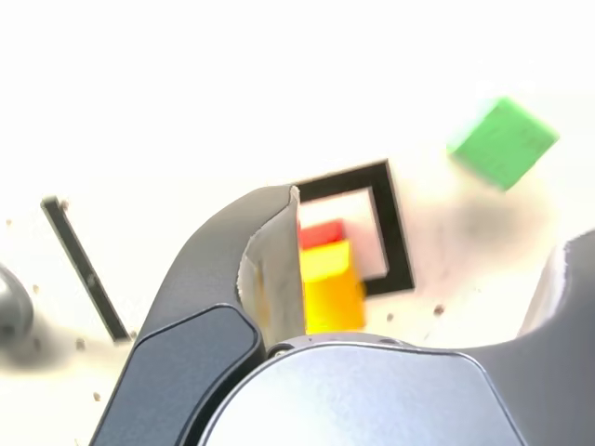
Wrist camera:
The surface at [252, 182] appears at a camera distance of 274 mm.
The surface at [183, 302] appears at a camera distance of 76 mm.
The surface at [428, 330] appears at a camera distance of 295 mm.
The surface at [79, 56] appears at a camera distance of 262 mm.
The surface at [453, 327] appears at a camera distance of 291 mm.
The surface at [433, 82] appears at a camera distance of 232 mm.
